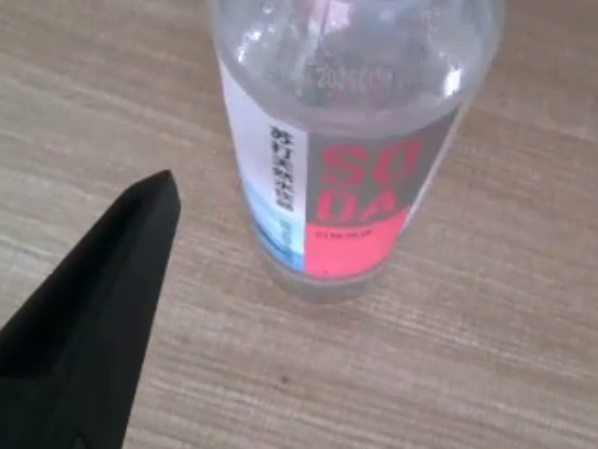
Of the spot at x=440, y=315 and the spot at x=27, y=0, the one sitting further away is the spot at x=27, y=0.
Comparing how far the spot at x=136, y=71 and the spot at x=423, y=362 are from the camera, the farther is the spot at x=136, y=71.
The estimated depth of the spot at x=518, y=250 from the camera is 0.235 metres.
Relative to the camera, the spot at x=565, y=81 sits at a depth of 0.268 metres.
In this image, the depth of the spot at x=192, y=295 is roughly 0.227 metres.
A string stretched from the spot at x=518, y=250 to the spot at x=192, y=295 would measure 0.127 metres.
